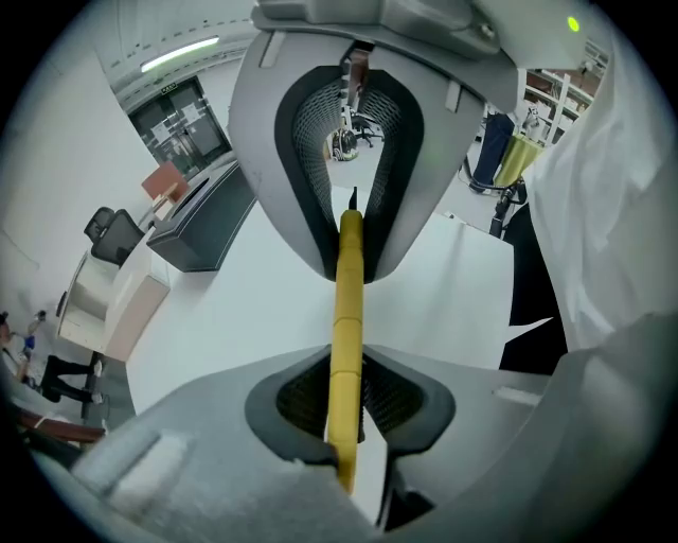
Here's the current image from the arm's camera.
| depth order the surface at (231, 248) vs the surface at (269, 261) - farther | The surface at (231, 248). |
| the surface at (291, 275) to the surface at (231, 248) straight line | 14.8 centimetres. |
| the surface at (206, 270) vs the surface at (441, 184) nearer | The surface at (441, 184). |
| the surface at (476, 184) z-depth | 133.4 centimetres. |
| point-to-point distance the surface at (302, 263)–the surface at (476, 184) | 212.6 centimetres. |
